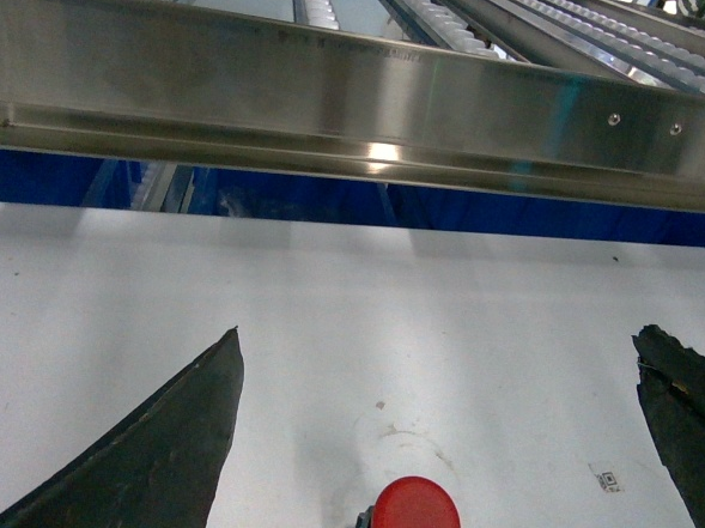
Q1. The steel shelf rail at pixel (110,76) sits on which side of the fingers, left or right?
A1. Left.

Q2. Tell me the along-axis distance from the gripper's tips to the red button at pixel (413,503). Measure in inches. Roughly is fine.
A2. About 2 in.

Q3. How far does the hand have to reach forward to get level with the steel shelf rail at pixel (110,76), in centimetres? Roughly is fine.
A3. About 21 cm.

